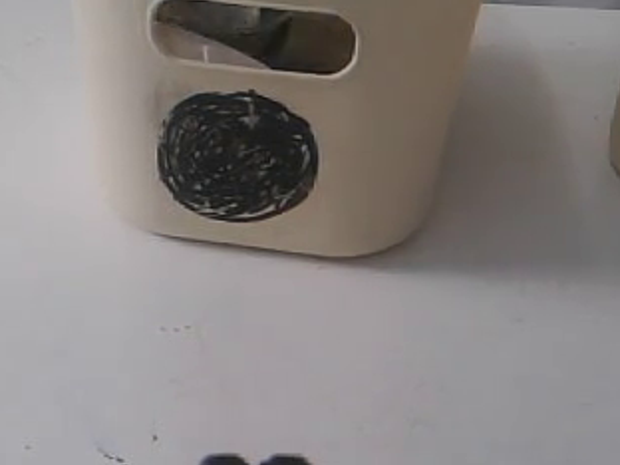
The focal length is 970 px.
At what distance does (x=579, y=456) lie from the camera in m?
0.35

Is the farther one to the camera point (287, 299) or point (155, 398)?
point (287, 299)

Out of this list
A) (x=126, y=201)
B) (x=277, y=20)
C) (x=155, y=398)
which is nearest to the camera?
(x=155, y=398)

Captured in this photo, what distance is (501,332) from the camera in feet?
1.33

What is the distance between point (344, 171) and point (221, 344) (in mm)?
87

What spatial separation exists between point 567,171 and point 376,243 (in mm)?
142

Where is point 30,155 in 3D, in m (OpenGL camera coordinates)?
(-0.143, 0.039, -0.494)

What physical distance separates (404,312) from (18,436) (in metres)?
0.17

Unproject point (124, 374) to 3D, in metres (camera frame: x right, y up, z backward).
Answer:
(-0.070, -0.054, -0.363)

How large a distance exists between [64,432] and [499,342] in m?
0.18

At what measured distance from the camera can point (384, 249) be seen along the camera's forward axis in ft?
1.46

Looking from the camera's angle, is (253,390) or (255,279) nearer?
(253,390)

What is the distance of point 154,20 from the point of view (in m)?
0.38

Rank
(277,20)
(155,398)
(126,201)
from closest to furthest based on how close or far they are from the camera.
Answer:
(155,398) → (277,20) → (126,201)

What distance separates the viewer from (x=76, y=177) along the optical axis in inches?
18.94

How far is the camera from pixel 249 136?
0.40 meters

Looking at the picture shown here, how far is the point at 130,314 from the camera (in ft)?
1.29

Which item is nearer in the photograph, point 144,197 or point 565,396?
point 565,396

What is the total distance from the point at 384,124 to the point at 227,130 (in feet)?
0.21

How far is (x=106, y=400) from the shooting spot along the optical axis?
1.151 ft

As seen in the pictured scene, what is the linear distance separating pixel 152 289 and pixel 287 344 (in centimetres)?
6.5

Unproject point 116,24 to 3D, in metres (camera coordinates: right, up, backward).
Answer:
(-0.075, 0.080, -0.377)

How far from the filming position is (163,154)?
0.41 m
